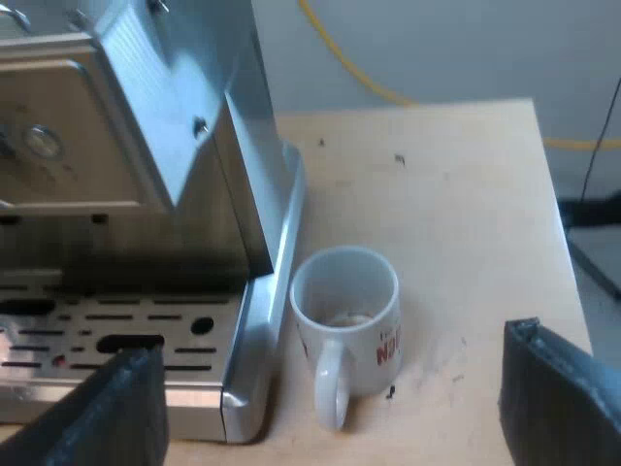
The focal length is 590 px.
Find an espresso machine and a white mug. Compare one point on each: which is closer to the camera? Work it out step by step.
Espresso machine: at (151, 183), depth ~ 30.6 cm
White mug: at (345, 286), depth ~ 48.5 cm
Comparison: 30.6 < 48.5
Closer to the camera: espresso machine
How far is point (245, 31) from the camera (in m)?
0.459
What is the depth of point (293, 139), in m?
0.735
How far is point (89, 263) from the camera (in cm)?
53.3
